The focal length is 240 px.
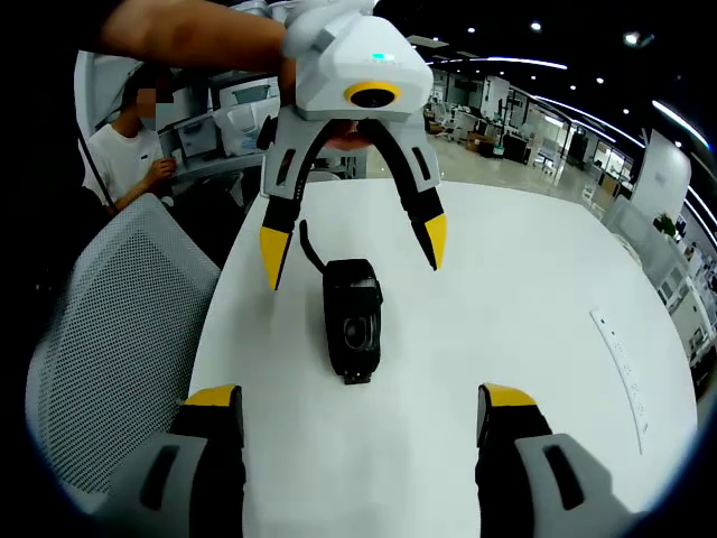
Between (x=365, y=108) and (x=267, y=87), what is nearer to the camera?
(x=365, y=108)

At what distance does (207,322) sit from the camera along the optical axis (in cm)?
24.0

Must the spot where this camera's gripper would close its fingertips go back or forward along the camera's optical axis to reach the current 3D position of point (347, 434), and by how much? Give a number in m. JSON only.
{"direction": "forward", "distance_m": 0.044}

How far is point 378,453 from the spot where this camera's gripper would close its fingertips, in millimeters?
91

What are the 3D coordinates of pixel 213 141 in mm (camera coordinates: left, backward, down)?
(798, -939, -728)

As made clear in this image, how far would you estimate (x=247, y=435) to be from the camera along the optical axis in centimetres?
15.9

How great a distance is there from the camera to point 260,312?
25.7cm

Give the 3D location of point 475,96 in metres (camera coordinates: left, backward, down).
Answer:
(-2.595, -3.779, -4.105)

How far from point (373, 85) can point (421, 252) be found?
26.9cm

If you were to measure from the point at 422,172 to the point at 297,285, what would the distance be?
20.0 centimetres

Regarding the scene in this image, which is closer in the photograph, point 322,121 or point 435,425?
point 322,121

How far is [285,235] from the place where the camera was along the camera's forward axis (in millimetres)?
154

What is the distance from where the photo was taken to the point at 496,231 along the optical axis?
395mm

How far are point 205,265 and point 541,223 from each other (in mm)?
689

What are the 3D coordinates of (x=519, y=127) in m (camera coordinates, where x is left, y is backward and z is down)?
(-3.495, -3.604, -3.323)

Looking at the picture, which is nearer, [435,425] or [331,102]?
[331,102]

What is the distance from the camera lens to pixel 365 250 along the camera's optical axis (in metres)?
0.339

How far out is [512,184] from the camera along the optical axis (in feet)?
8.600

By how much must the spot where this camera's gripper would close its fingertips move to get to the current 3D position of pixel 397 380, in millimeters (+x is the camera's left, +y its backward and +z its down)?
(-29, -81, 36)

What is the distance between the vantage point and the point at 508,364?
21.2 cm

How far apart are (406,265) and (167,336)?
32.4 centimetres

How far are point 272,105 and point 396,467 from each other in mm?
1126

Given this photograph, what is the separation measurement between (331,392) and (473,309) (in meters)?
0.190

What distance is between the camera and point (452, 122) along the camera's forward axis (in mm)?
3807

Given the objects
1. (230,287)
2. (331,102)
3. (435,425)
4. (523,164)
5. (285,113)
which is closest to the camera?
(331,102)

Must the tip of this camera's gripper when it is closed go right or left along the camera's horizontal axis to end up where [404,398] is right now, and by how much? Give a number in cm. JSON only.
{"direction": "right", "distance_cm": 3.5}

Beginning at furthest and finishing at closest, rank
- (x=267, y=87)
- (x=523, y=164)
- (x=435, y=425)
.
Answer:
(x=523, y=164) > (x=267, y=87) > (x=435, y=425)
